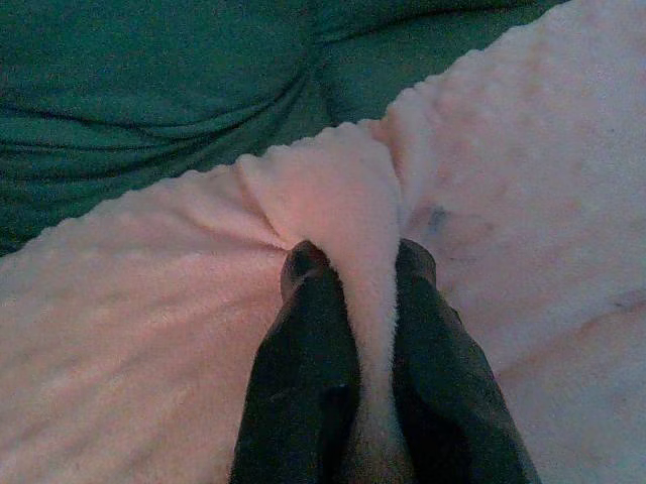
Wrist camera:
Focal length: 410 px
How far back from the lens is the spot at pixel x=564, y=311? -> It's roughly 9.2 cm from the lens.
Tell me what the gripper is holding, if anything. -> The gripper is pinching a fold of a soft pink blanket.
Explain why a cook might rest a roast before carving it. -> Resting lets the meat hold on to more of its juices when it is cut.
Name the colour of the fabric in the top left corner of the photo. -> Dark green.
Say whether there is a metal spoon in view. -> No, there isn't one.
